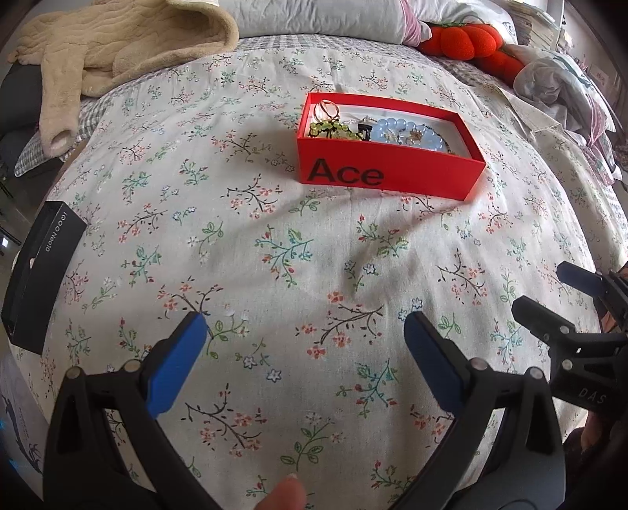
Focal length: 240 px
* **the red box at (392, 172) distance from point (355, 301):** 12 centimetres
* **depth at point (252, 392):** 13 centimetres
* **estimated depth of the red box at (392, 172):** 20 centimetres
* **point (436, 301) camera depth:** 16 centimetres
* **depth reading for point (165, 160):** 25 centimetres
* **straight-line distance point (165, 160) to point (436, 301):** 33 centimetres
